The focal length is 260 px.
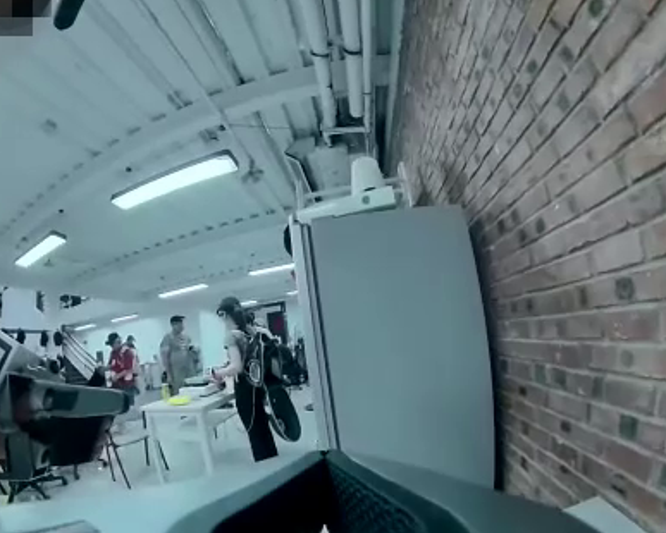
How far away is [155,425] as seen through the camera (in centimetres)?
146.6

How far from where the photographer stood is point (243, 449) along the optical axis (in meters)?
2.246

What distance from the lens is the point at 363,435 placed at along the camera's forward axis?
65.0cm

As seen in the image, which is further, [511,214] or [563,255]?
[511,214]

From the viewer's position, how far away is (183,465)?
1893 mm

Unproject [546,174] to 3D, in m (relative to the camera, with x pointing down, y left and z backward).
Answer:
(-0.221, -0.453, -0.476)

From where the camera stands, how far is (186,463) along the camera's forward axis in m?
1.937

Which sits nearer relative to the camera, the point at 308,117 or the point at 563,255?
the point at 563,255

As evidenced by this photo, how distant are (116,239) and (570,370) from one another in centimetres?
455.6

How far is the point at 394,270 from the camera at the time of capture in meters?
0.762

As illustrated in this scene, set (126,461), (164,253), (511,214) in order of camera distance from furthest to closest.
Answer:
(164,253) > (126,461) > (511,214)

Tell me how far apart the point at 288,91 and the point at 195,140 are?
964 mm

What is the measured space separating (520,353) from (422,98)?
3.740 feet

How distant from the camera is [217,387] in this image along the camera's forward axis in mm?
1911

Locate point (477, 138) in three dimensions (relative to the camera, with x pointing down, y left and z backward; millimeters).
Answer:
(-415, -439, -743)

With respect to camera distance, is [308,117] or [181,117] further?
[308,117]

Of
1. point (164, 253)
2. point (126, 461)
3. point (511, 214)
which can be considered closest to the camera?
point (511, 214)

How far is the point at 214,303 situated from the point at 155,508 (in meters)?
2.802

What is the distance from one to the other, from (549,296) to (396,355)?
1.398 ft

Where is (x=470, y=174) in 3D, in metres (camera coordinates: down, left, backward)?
(-0.327, -0.459, -0.832)

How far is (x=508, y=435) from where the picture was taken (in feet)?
2.086

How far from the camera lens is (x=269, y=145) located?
2347 millimetres

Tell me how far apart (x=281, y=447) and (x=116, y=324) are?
3.710 metres
